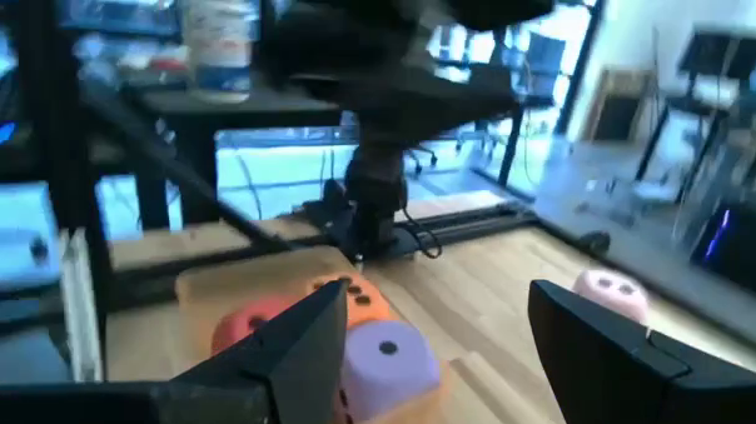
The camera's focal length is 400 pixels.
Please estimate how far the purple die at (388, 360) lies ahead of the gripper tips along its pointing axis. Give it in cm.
18.5 cm
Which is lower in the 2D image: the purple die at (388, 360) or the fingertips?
the purple die at (388, 360)
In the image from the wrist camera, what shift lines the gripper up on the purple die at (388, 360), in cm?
left by 2.7 cm, down by 17.6 cm
